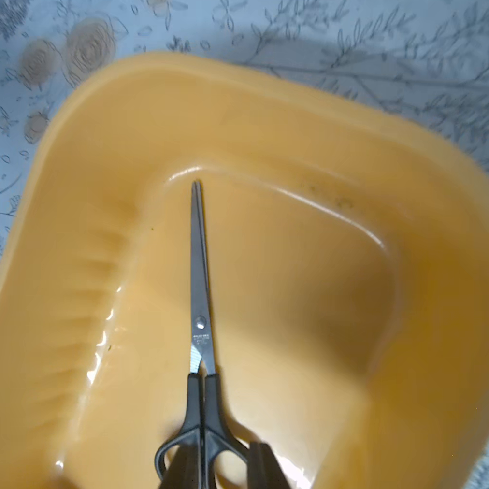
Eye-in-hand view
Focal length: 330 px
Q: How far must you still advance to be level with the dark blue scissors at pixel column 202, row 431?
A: 1.9 in
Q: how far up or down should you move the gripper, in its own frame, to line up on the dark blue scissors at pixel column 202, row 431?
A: 1.9 in down
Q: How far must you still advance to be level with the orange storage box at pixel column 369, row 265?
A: 2.7 in
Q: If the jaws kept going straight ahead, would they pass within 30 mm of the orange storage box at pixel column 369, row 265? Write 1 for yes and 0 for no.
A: 0
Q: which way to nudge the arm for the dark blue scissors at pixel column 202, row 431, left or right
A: left
